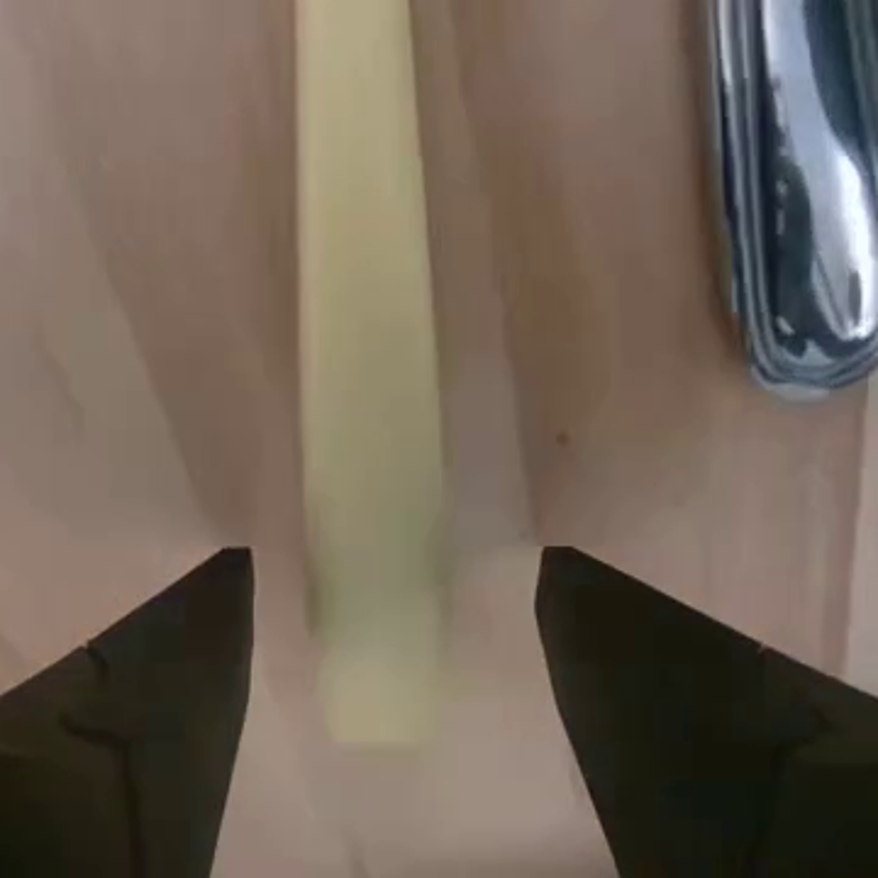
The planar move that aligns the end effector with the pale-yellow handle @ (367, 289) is 7 mm left and 41 mm up.
